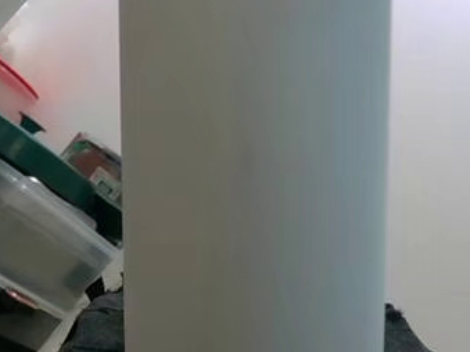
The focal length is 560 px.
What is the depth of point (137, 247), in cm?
6.1
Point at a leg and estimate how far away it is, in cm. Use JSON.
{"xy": [255, 227], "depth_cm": 5.5}
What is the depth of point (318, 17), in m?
0.055
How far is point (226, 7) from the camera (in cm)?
5.5
